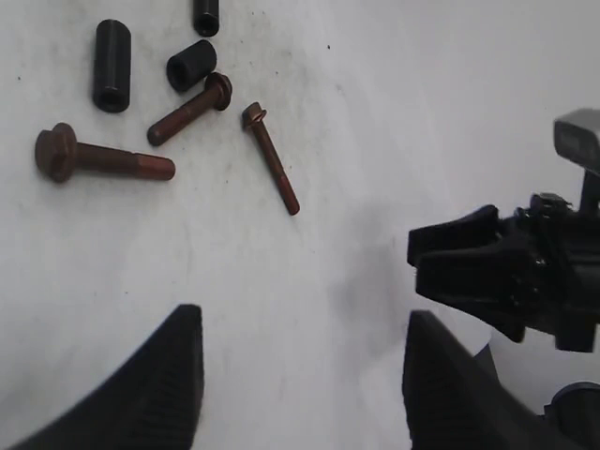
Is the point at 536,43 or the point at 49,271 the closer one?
the point at 49,271

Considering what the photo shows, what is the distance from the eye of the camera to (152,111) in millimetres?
204

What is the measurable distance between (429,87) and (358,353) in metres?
0.432

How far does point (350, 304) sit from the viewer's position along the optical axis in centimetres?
30.0

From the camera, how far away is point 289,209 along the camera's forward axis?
0.266 m

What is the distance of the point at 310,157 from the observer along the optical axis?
1.026ft

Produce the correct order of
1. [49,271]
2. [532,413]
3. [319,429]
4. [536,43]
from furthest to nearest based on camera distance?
1. [536,43]
2. [319,429]
3. [49,271]
4. [532,413]

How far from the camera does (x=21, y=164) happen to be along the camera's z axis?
152 millimetres

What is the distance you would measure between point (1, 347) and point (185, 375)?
66 millimetres

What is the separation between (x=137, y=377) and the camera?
86mm

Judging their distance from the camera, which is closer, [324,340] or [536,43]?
[324,340]

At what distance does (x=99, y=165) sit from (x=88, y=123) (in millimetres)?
23

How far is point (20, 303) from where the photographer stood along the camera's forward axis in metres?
0.139

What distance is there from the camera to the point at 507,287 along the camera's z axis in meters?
0.239

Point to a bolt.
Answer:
[273,155]

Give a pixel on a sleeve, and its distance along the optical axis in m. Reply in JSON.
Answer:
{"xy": [111, 64], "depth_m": 0.180}

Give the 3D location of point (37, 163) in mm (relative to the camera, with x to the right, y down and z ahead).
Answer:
(-87, -14, 155)

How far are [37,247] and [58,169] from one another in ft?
0.085

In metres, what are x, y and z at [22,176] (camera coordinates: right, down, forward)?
(-0.090, -0.009, 0.151)
